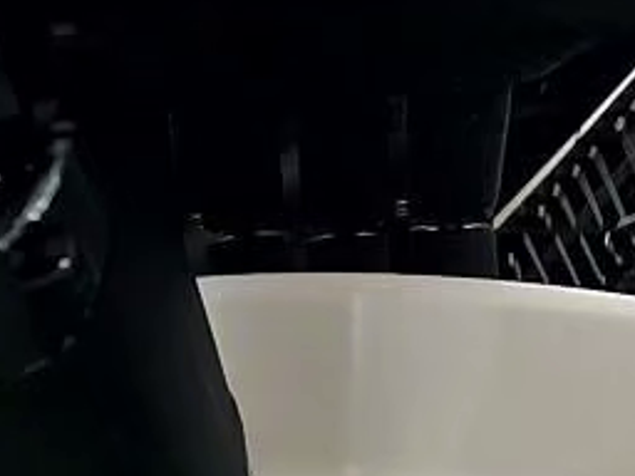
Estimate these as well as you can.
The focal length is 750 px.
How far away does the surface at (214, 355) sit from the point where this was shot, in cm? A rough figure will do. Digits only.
7

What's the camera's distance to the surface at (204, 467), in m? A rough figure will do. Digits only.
0.07

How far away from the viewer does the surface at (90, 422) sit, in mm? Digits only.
61

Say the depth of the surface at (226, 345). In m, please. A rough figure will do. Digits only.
0.11

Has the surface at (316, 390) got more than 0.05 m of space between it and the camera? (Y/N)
Y

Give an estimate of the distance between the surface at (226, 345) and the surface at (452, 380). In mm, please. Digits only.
35

